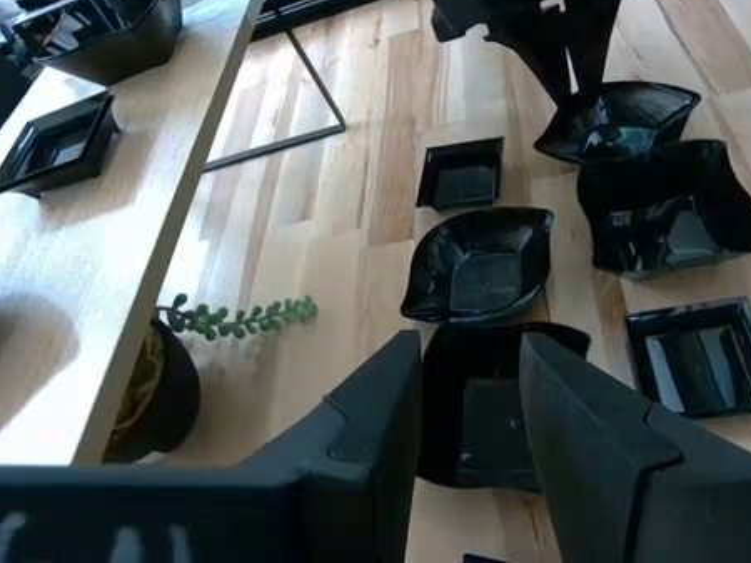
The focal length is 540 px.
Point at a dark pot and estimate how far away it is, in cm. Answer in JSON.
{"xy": [668, 206], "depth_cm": 35.8}
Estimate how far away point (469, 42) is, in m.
0.568
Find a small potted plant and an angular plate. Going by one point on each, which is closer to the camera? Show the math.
Small potted plant: pixel (161, 401), depth ~ 33.5 cm
Angular plate: pixel (705, 371), depth ~ 28.7 cm
Comparison: 28.7 < 33.5
Answer: angular plate
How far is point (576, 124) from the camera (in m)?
0.398
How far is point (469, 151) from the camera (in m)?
0.443
